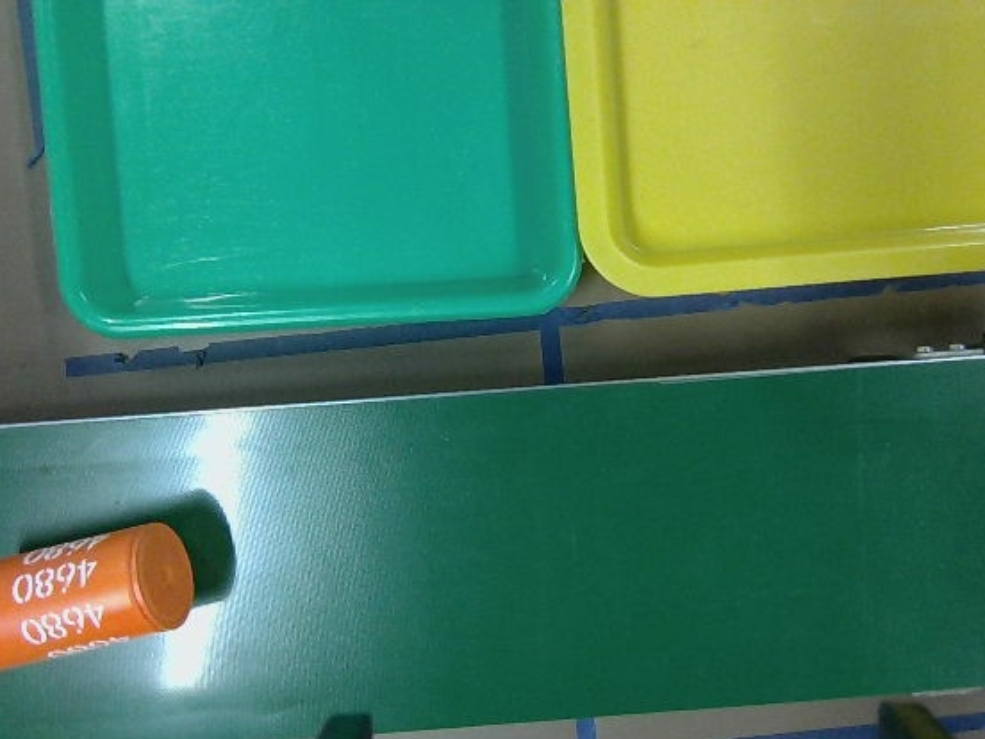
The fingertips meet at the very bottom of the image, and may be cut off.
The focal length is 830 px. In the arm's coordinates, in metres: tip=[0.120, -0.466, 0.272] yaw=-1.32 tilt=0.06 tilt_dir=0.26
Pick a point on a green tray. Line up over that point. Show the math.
Green tray: at (266, 165)
Going straight down, the gripper lands at: (588, 547)
Error right in the picture: about -0.158 m
Error up in the picture: about 0.185 m
Picture right, in the arm's axes = (cos(yaw), sin(yaw)) = (cos(-1.32), sin(-1.32)) = (0.248, -0.969)
Picture up, in the arm's axes = (-sin(yaw), cos(yaw)) = (0.969, 0.248)
Move = error right * picture right + error up * picture up = -0.158 * (0.248, -0.969) + 0.185 * (0.969, 0.248) = (0.140, 0.199) m
Goal = tip + move = (0.120, -0.466) + (0.140, 0.199) = (0.260, -0.267) m
Distance to move = sqrt(0.140^2 + 0.199^2) = 0.243 m
Lined up before the move (within 0.02 m)? 0.243 >= 0.02, so no
